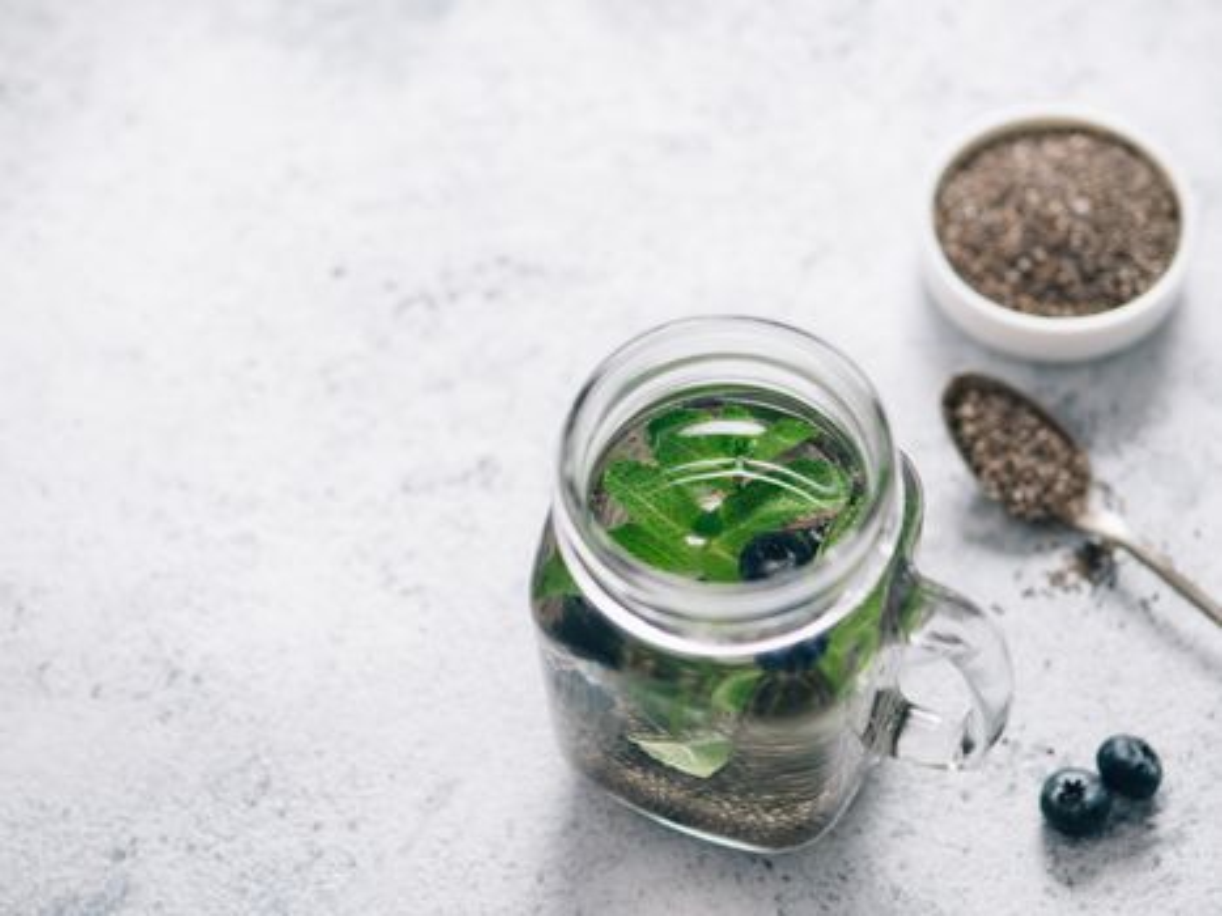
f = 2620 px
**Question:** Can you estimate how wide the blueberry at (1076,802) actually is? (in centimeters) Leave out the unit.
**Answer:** 1.7

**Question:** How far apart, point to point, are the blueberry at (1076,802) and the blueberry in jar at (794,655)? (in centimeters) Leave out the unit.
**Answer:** 11.2

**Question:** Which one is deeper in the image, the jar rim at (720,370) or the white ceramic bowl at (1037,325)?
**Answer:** white ceramic bowl

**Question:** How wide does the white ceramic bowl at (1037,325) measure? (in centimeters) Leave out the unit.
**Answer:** 6.8

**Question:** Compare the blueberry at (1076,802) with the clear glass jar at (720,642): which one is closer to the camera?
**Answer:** clear glass jar

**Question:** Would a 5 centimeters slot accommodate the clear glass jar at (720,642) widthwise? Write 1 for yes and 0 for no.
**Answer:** 0

